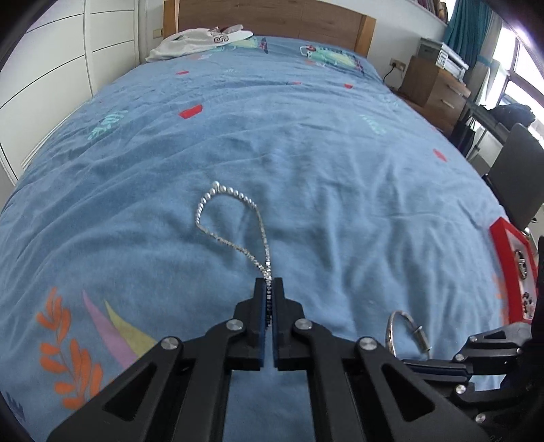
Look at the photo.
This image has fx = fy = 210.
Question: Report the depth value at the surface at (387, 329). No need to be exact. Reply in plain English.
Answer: From the lens, the surface at (387, 329) is about 5 in away.

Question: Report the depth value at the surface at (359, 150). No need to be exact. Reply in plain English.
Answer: From the lens, the surface at (359, 150) is about 10 in away.

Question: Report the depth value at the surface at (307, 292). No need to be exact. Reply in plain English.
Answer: From the lens, the surface at (307, 292) is about 6 in away.

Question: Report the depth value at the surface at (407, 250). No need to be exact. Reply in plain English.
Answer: From the lens, the surface at (407, 250) is about 7 in away.

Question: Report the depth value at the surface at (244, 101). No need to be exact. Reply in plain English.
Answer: From the lens, the surface at (244, 101) is about 12 in away.

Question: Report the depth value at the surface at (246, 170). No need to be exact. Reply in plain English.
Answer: From the lens, the surface at (246, 170) is about 8 in away.

